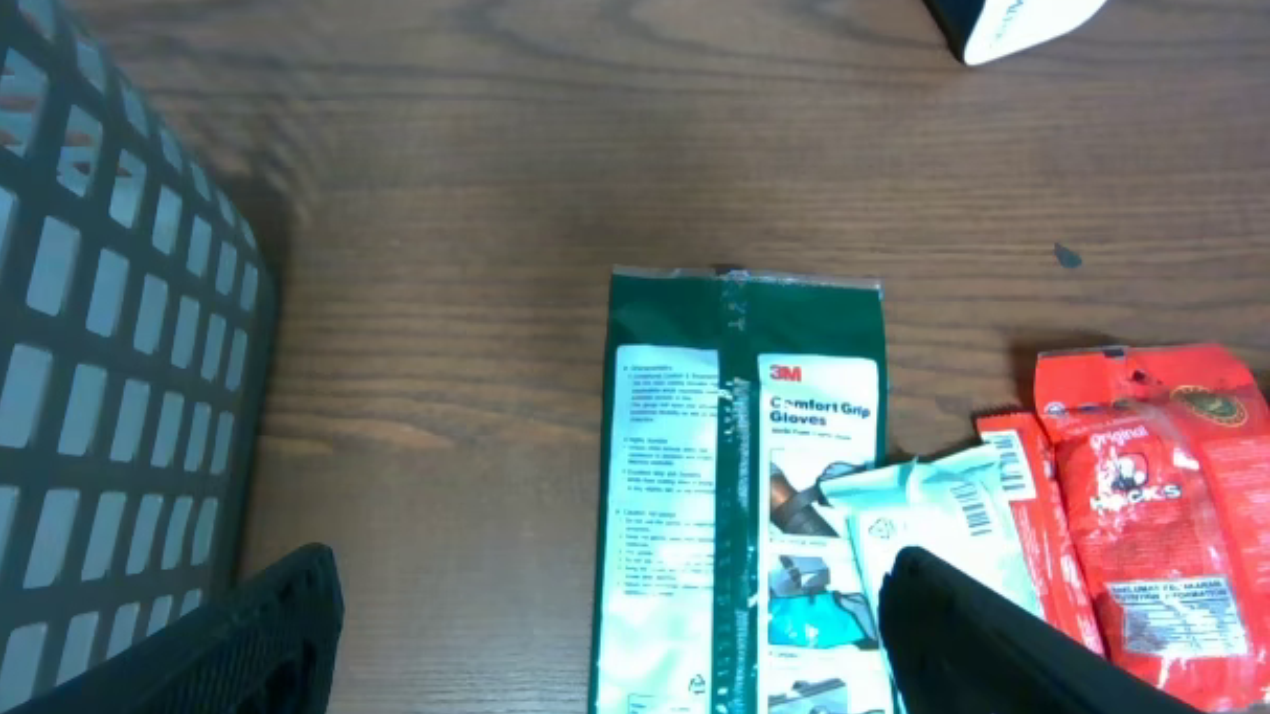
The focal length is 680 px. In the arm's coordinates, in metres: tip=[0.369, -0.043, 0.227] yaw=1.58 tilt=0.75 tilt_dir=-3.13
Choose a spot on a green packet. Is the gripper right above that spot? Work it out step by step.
Green packet: pixel (747, 375)
Where the gripper would land: (602, 558)
Gap right in the image ~ 0.071 m
Gap up in the image ~ 0.086 m
Image right, in the arm's axes = (cos(yaw), sin(yaw)) = (cos(1.58), sin(1.58)) = (-0.009, 1.000)
Image up, in the arm's axes = (-sin(yaw), cos(yaw)) = (-1.000, -0.009)
Move = gap right * image right + gap up * image up = 0.071 * (-0.009, 1.000) + 0.086 * (-1.000, -0.009) = (-0.087, 0.070) m
New position = tip + move = (0.369, -0.043) + (-0.087, 0.070) = (0.282, 0.027) m
Distance to move = sqrt((-0.087)**2 + 0.070**2) = 0.112 m
Lined up (within 0.02 m)? 0.112 >= 0.02, so no
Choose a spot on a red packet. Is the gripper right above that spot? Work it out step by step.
Red packet: pixel (1155, 417)
Where the gripper would land: (602, 558)
Gap right in the image ~ 0.250 m
Gap up in the image ~ 0.062 m
Image right, in the arm's axes = (cos(yaw), sin(yaw)) = (cos(1.58), sin(1.58)) = (-0.009, 1.000)
Image up, in the arm's axes = (-sin(yaw), cos(yaw)) = (-1.000, -0.009)
Move = gap right * image right + gap up * image up = 0.250 * (-0.009, 1.000) + 0.062 * (-1.000, -0.009) = (-0.064, 0.249) m
New position = tip + move = (0.369, -0.043) + (-0.064, 0.249) = (0.305, 0.206) m
Distance to move = sqrt((-0.064)**2 + 0.249**2) = 0.257 m
Lined up (within 0.02 m)? 0.257 >= 0.02, so no
